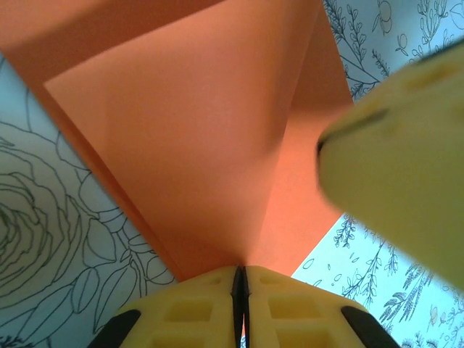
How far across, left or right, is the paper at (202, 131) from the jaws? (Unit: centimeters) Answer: Left 1.1 centimeters
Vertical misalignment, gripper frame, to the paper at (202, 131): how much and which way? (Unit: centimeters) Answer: Up 4.8 centimeters
